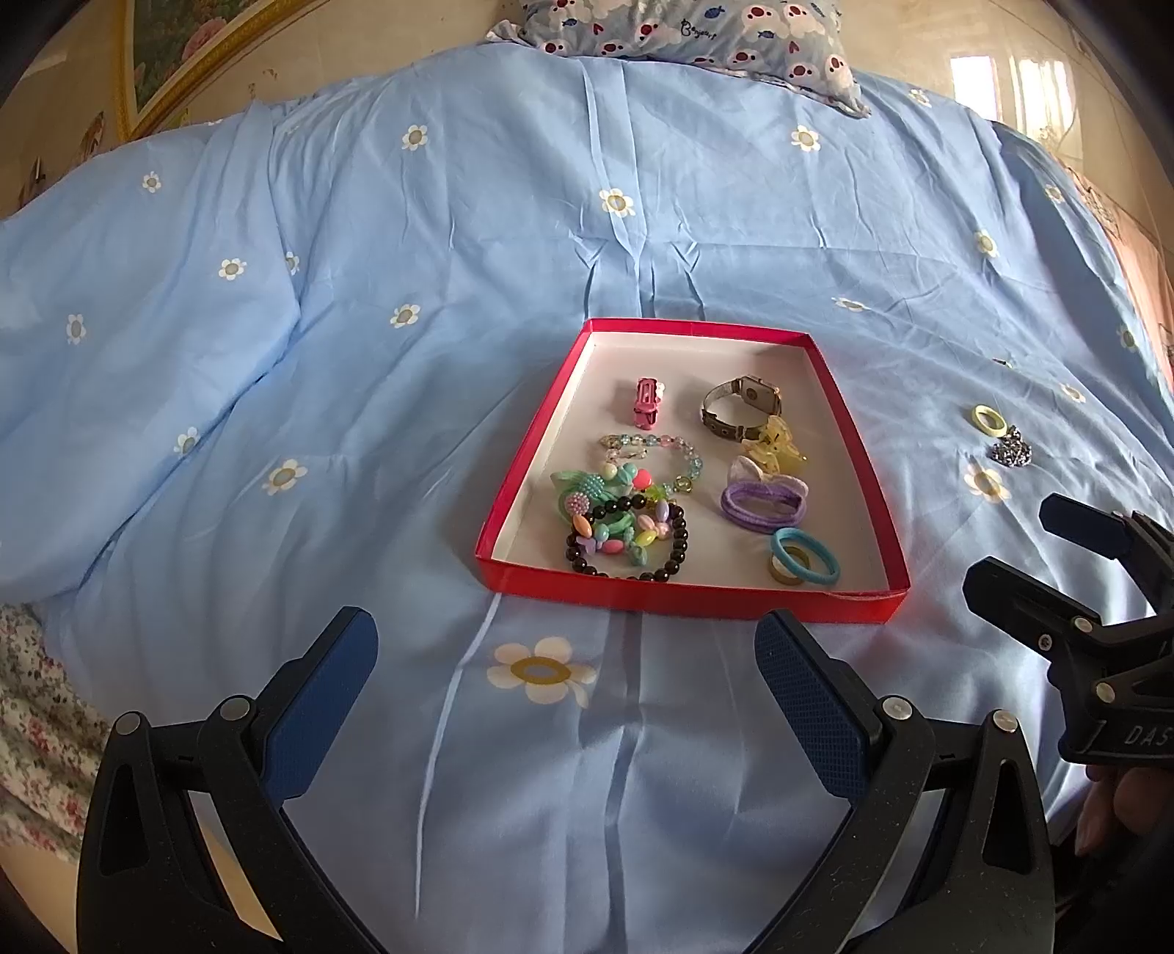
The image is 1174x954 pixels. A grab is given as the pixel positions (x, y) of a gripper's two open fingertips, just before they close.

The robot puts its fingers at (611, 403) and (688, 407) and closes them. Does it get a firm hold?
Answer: Yes

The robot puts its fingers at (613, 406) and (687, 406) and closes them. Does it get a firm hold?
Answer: Yes

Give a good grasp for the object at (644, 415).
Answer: [[624, 407], [674, 409]]

